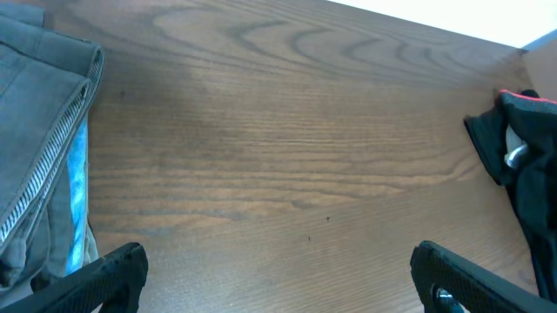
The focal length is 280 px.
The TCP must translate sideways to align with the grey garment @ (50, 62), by 19 cm to the left.
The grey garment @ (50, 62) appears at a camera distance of 23 cm.
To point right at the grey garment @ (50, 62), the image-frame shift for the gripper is up.
